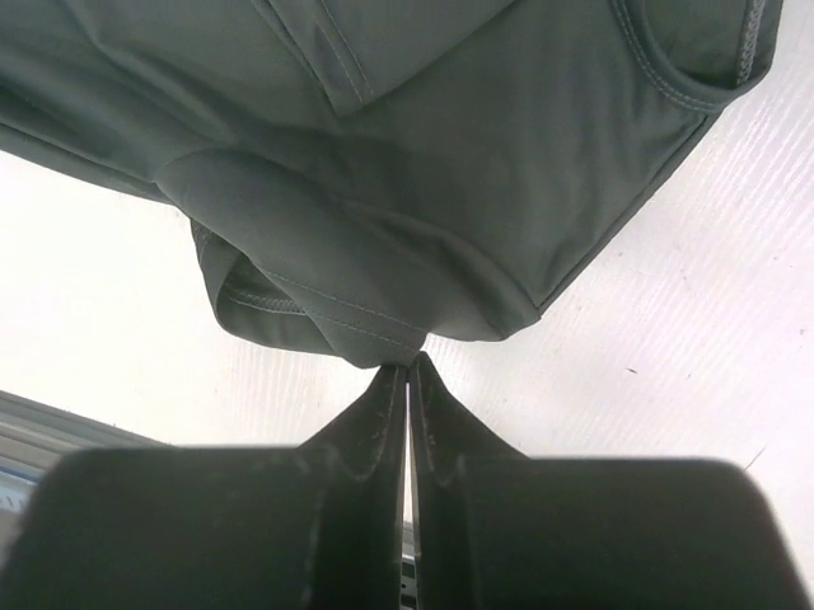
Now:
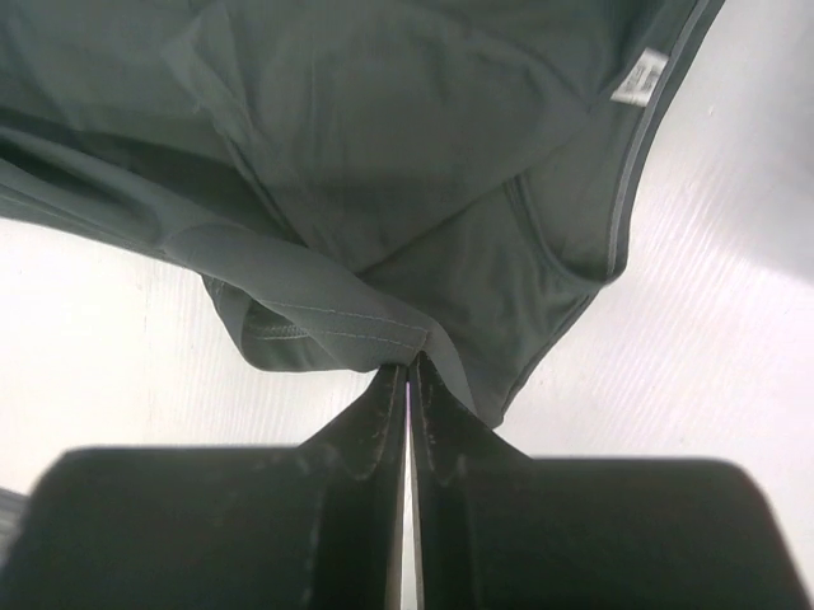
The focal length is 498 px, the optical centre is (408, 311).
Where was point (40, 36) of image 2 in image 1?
out of view
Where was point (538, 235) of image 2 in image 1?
[641, 23]
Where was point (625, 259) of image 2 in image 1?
[771, 55]
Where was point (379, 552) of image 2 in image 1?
on the gripper
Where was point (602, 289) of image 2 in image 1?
[724, 110]
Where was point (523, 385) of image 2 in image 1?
[597, 255]
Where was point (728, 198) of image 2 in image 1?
out of view
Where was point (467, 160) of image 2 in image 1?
out of view
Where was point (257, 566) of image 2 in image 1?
on the gripper
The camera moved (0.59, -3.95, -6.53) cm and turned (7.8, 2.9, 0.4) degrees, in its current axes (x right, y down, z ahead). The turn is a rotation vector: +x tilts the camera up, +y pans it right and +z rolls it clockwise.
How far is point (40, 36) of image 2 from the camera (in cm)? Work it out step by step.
In image 1: out of view, so can't triangulate
Depth by eye: about 25.5 cm
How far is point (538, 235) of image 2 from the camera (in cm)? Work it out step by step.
In image 1: (641, 23)
Lens distortion: small
Without the rotation = (641, 23) rotated by (-7.8, -2.9, -0.4) degrees = (596, 111)
Parallax in y = 111 - 235 = -124 px
Pixels from centre = 111 - 311 = -200 px
Depth = (focal length * move down - pixels from centre * move ahead) / parallax = (498 * (-3.95) - (-200) * (-6.53)) / (-124) = (-1967.1 - 1306) / (-124) = -3273.1 / (-124) = 26.4 cm
